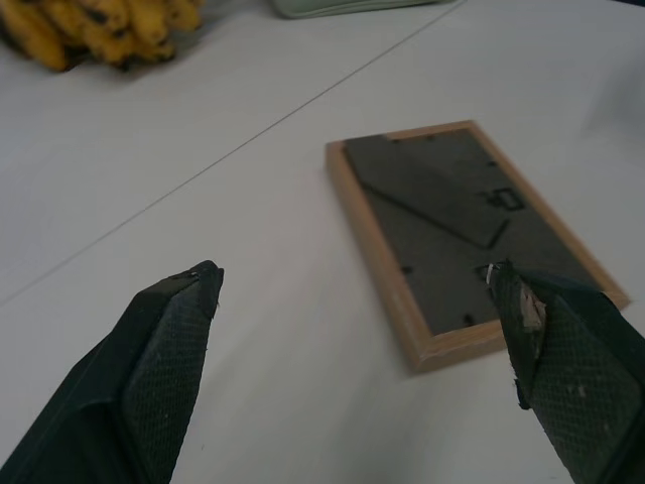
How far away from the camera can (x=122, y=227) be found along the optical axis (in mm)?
269

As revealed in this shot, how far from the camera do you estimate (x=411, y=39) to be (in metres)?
0.436

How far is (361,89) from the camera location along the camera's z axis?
37.3 centimetres

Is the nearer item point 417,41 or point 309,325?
point 309,325

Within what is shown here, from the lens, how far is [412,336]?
7.40 inches

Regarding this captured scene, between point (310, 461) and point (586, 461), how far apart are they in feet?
0.426

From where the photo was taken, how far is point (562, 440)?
0.240ft

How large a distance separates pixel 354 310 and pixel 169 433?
0.519ft

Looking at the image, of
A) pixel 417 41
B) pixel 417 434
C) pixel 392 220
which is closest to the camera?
pixel 417 434

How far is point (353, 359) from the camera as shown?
0.668 feet

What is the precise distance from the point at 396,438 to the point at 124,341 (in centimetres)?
14.8

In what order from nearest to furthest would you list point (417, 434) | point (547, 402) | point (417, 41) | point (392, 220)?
point (547, 402)
point (417, 434)
point (392, 220)
point (417, 41)

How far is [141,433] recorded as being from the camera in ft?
0.202

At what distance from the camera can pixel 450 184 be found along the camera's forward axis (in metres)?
0.254

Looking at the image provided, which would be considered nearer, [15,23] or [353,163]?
[353,163]

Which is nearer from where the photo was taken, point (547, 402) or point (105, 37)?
point (547, 402)

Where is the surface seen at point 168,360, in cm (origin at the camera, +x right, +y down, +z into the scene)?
(-2.8, 2.1, 7.1)

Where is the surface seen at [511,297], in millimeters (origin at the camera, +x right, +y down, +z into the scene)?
(43, 12, 90)

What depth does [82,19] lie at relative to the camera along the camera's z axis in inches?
13.06

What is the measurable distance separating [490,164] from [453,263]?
96 mm

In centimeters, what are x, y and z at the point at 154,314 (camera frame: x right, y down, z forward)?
(-3.0, 1.3, 7.0)

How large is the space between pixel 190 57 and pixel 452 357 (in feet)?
1.264
